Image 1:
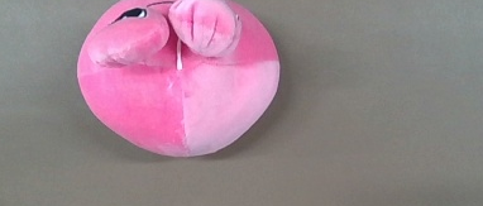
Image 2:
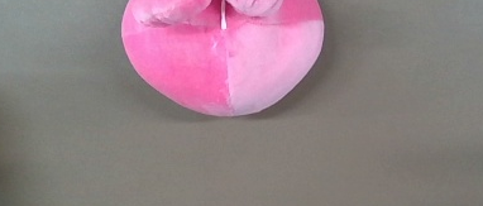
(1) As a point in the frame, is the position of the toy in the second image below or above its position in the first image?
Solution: Above.
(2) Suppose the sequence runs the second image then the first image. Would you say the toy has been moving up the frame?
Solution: No.
